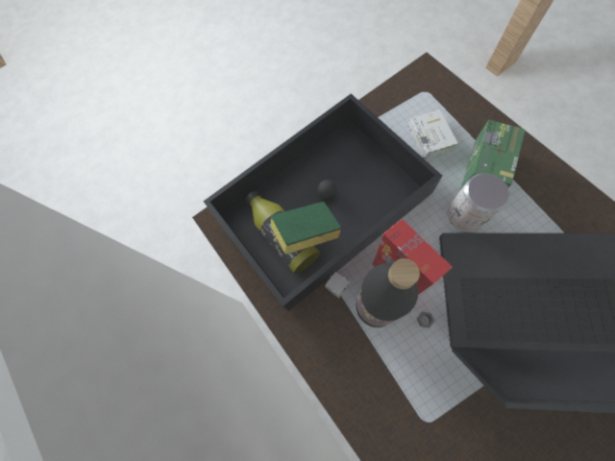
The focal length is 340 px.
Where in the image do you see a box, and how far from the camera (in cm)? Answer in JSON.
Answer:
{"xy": [495, 152], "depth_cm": 64.6}

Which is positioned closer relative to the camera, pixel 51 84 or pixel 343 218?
pixel 343 218

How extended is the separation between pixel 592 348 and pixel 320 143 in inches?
24.82

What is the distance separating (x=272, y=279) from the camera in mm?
677

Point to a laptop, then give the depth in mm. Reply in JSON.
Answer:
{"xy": [534, 316], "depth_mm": 603}

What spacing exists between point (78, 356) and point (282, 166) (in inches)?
20.04

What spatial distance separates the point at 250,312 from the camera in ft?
4.931

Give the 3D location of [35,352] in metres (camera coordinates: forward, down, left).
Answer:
(0.303, 0.108, 0.241)

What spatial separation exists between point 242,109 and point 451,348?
1.650 metres

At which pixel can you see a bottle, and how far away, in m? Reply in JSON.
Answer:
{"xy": [388, 293], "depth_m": 0.416}

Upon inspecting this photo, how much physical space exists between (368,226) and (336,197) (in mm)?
91

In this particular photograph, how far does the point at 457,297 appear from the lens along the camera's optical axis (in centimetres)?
62.6

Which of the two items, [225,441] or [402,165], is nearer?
[225,441]

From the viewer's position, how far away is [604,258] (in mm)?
626

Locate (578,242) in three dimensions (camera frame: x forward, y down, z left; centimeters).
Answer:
(63.9, 2.2, -50.7)

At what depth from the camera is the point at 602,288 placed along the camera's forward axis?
23.99 inches

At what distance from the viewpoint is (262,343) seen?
130.5cm

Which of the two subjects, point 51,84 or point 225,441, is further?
point 51,84

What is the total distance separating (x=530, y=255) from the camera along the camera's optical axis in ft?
2.097

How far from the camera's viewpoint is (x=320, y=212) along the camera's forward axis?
62.6 centimetres
